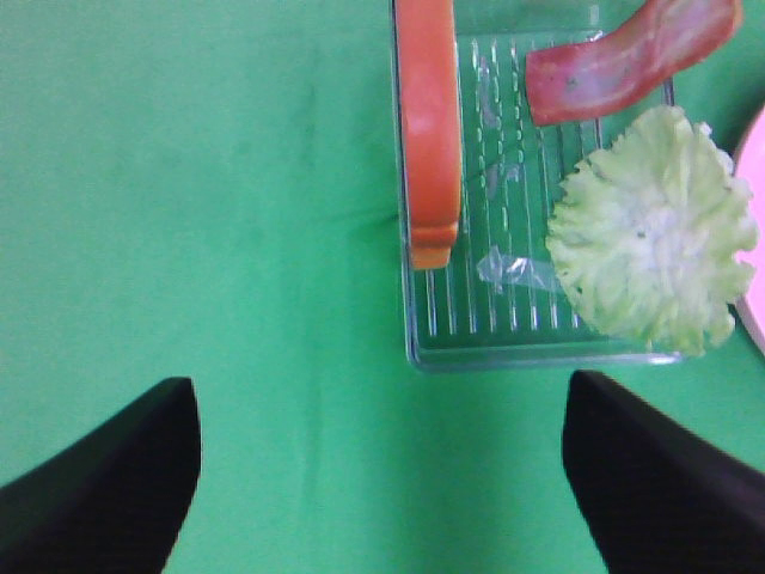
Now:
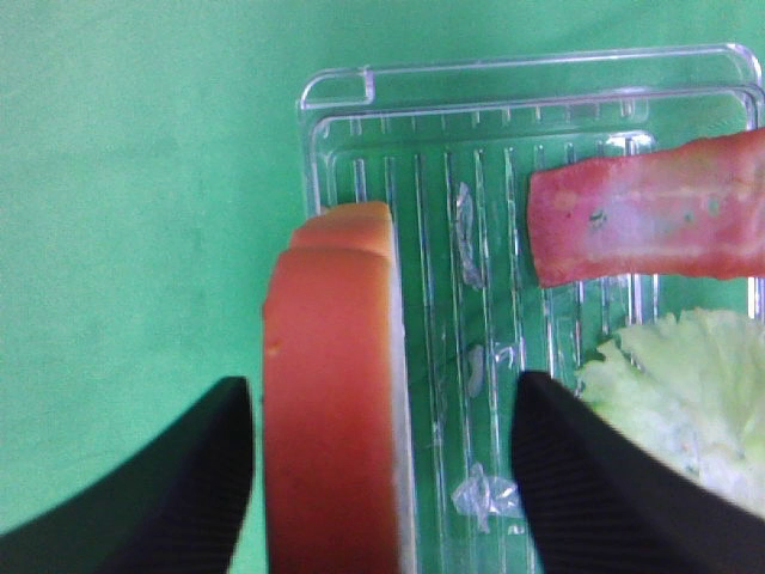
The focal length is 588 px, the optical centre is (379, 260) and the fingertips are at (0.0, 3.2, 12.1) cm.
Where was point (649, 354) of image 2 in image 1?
[610, 166]
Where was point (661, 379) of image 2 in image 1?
[618, 181]
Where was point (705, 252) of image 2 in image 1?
[636, 83]
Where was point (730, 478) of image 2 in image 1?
[662, 221]
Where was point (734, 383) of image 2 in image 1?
[657, 154]
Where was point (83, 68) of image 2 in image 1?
out of view
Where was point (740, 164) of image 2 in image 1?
[648, 17]
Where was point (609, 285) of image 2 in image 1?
[580, 128]
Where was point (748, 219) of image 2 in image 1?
[655, 46]
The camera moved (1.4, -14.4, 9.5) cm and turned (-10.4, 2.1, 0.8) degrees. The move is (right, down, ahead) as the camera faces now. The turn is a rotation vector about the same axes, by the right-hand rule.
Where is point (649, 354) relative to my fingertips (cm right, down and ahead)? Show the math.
In image 1: (610, 166)
Lens distortion: small
Corrected for the turn = (610, 166) rotated by (10.4, -2.1, -0.8) degrees = (594, 51)
Shift in y = 51 - 354 = -303 px
Pixels from centre = 51 - 260 = -209 px
Depth = (focal length × move down - pixels from centre × move ahead) / shift = (588 × (-14.4) - (-209) × 9.5) / (-303) = (-8467.2 - (-1985.5)) / (-303) = -6481.7 / (-303) = 21.4 cm
Right of the camera = (x - centre x) × depth / focal length = (649 - 379) × 21.4 / 588 = 9.8 cm
Down from the camera = (y - centre y) × depth / focal length = (354 - 260) × 21.4 / 588 = 3.4 cm
Offset = (right, down, depth) - fingertips = (9.8, 3.4, 21.4) - (0.0, 3.2, 12.1) = (9.8, 0.2, 9.3) cm
If I closed now, would that point be between the fingertips? no
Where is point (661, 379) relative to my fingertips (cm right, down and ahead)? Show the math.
In image 1: (618, 181)
Lens distortion: small
Corrected for the turn = (618, 181) rotated by (10.4, -2.1, -0.8) degrees = (601, 67)
Shift in y = 67 - 379 = -312 px
Pixels from centre = 67 - 260 = -193 px
Depth = (focal length × move down - pixels from centre × move ahead) / shift = (588 × (-14.4) - (-193) × 9.5) / (-312) = (-8467.2 - (-1833.5)) / (-312) = -6633.7 / (-312) = 21.3 cm
Right of the camera = (x - centre x) × depth / focal length = (661 - 379) × 21.3 / 588 = 10.2 cm
Down from the camera = (y - centre y) × depth / focal length = (379 - 260) × 21.3 / 588 = 4.3 cm
Offset = (right, down, depth) - fingertips = (10.2, 4.3, 21.3) - (0.0, 3.2, 12.1) = (10.2, 1.1, 9.2) cm
If I closed now, would that point be between the fingertips? no
